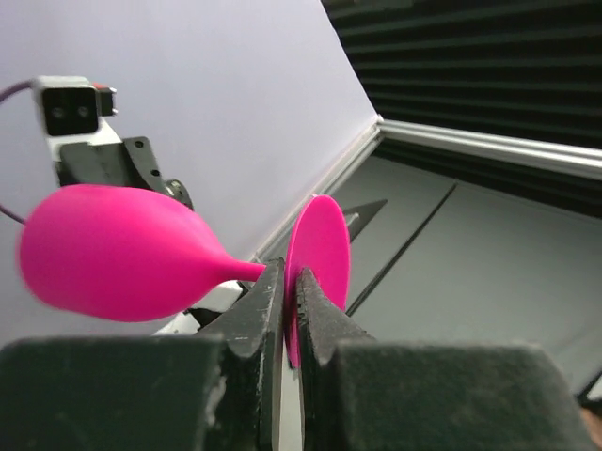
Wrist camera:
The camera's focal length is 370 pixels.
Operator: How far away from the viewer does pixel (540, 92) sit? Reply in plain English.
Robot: The depth is 6.9 feet.
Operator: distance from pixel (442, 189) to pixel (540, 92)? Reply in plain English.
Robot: Straight line: 4.1 feet.
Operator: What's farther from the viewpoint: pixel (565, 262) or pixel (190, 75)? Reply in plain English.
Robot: pixel (565, 262)
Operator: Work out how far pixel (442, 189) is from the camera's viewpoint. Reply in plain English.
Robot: It's roughly 10.7 feet from the lens.
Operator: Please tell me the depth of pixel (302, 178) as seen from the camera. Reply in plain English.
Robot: Approximately 3.0 feet.
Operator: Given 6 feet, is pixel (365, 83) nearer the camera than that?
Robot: nope
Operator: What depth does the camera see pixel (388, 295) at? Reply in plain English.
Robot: Depth: 9.4 feet.
